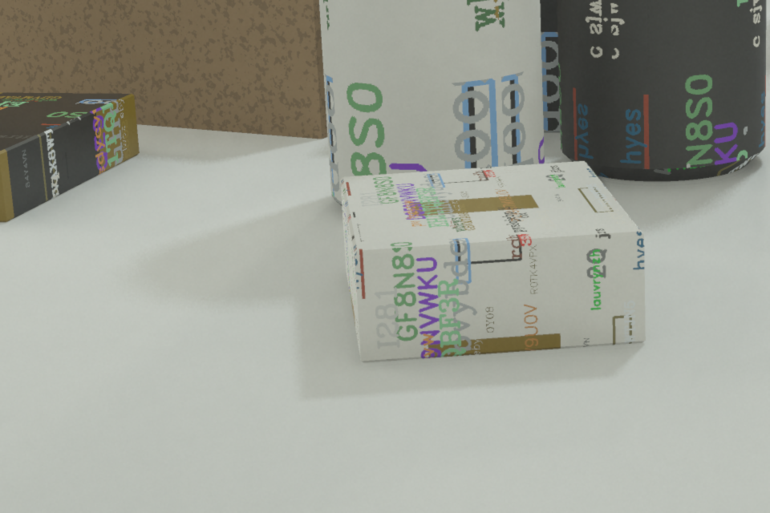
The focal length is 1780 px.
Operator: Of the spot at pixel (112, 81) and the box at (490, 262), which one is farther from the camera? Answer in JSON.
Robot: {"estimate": "spot at pixel (112, 81)"}
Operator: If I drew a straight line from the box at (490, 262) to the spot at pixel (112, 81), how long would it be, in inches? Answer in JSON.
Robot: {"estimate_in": 14.4}
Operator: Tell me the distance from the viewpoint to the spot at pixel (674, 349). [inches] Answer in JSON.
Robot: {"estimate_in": 17.8}
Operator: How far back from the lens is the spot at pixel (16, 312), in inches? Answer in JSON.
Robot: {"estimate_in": 20.3}
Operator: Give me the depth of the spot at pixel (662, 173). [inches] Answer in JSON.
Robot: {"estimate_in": 24.4}
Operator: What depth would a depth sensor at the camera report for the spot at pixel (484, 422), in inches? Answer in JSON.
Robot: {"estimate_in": 16.2}
